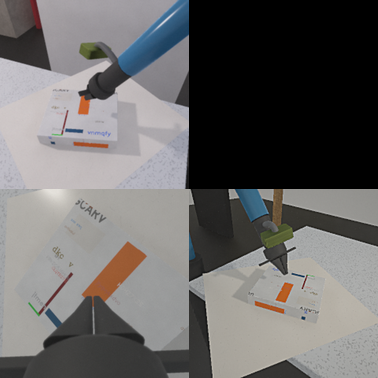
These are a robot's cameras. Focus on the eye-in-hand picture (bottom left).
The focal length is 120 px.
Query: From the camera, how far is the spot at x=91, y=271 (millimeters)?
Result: 158 millimeters
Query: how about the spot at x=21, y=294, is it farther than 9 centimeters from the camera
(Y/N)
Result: Y
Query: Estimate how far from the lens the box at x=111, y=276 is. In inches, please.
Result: 5.9 inches
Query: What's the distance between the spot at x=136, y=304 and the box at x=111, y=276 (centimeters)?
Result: 4.4 centimeters
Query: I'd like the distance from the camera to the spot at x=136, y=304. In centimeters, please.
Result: 14.1 centimeters
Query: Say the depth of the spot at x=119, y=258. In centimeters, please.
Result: 14.8 centimeters
